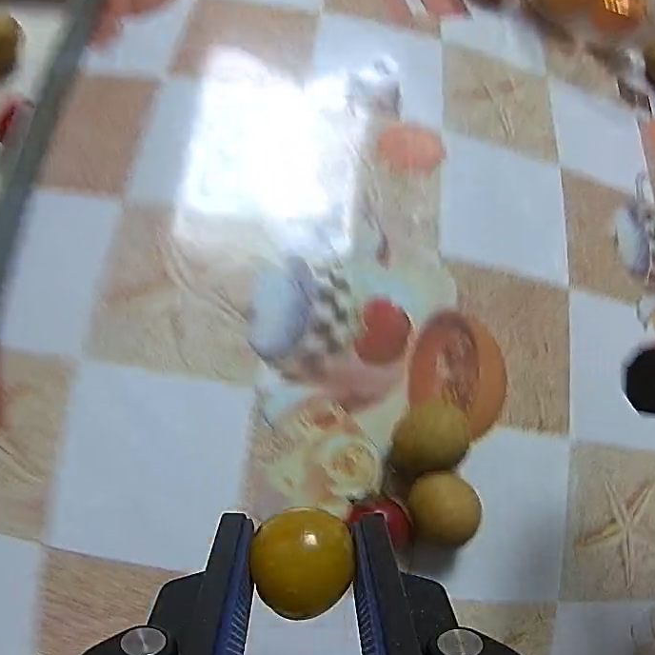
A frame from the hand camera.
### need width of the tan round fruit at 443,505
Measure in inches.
1 in

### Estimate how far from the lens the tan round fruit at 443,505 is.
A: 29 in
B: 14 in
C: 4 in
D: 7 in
D

